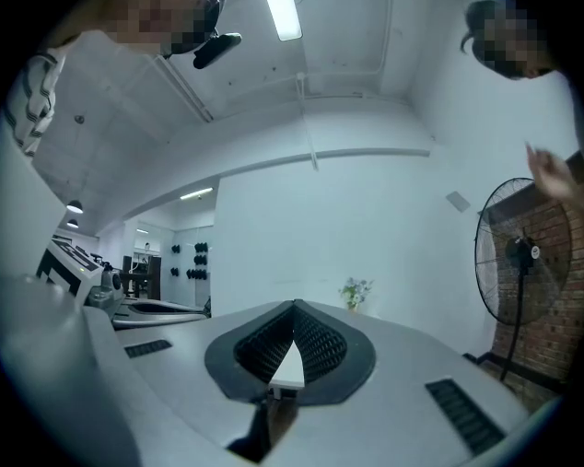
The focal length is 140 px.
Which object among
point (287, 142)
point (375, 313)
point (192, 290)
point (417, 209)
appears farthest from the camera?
point (192, 290)

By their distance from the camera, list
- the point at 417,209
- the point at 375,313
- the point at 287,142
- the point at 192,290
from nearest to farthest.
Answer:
the point at 375,313 → the point at 417,209 → the point at 287,142 → the point at 192,290

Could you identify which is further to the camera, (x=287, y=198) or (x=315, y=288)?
(x=287, y=198)

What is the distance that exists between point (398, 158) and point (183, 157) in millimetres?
2707

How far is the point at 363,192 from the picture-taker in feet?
3.427

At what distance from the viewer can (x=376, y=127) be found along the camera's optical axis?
1106mm

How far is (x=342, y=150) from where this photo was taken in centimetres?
112.1

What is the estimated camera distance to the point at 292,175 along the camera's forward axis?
1.200m

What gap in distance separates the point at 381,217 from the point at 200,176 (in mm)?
1911

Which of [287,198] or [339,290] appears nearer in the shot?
[339,290]

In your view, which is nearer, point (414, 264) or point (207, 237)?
point (414, 264)

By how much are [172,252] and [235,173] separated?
13.518 feet

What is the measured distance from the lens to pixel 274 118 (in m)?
1.386

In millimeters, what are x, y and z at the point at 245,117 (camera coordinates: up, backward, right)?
(1571, -1507, -632)

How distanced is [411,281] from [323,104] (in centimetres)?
204.4

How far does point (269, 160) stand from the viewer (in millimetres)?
1236

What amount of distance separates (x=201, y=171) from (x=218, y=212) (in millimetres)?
655

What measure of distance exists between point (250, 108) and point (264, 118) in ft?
1.430

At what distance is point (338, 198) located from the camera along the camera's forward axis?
1.070m

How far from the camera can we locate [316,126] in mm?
1233

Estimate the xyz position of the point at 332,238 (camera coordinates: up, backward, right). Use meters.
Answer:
(-0.035, -1.010, 0.297)

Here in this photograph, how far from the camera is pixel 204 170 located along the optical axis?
1.405m

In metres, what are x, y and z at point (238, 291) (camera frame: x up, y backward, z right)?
(-0.482, -1.066, -0.446)
